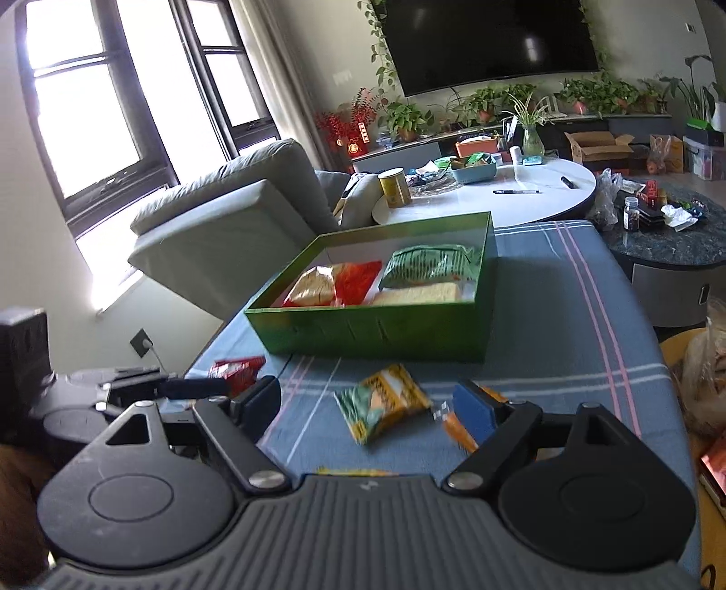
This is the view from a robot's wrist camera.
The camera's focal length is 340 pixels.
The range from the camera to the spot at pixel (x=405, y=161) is 2.31 m.
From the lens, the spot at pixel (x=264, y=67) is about 1.89 m away.
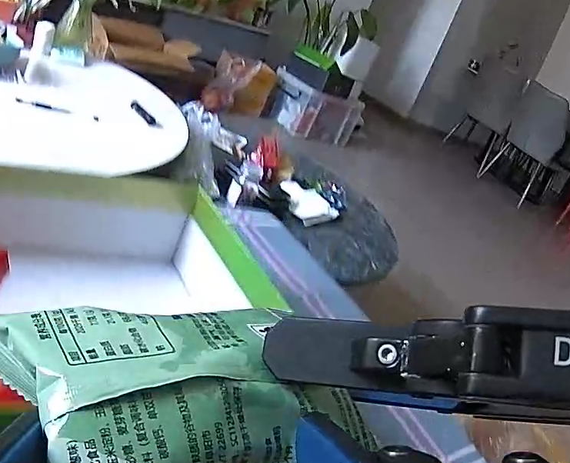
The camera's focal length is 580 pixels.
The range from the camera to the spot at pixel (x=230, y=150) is 1.21 m.
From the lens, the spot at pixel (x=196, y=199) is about 0.42 m away.
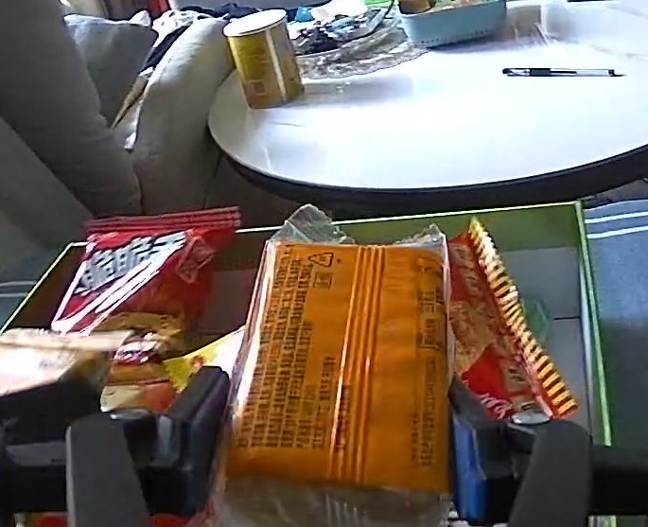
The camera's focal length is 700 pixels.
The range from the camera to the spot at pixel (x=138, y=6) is 2.30 m.
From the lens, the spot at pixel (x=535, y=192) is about 0.64 m away.
